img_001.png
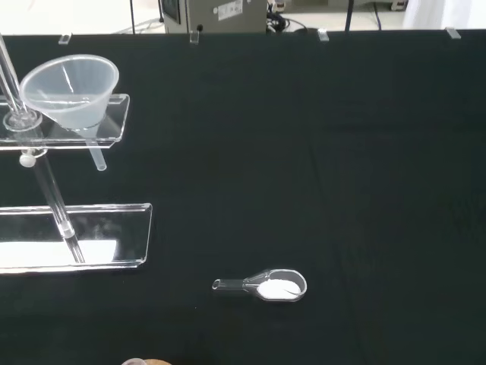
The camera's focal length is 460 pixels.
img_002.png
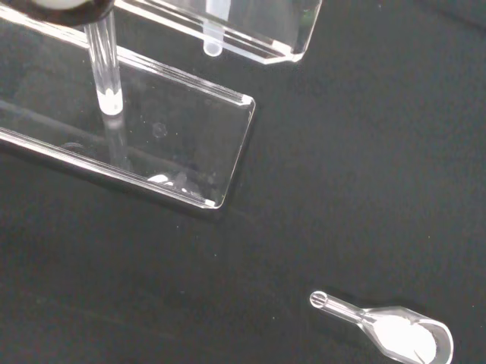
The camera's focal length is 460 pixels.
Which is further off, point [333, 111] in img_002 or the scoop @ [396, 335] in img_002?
Point [333, 111] in img_002 sits farther back.
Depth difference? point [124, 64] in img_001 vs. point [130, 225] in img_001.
That's about 28.2 cm.
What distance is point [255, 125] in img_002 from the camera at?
I'd estimate 36.7 cm.
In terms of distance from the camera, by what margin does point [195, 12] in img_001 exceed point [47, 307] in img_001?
Looks like 110.9 cm.
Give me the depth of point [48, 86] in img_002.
It's about 34.2 cm away.
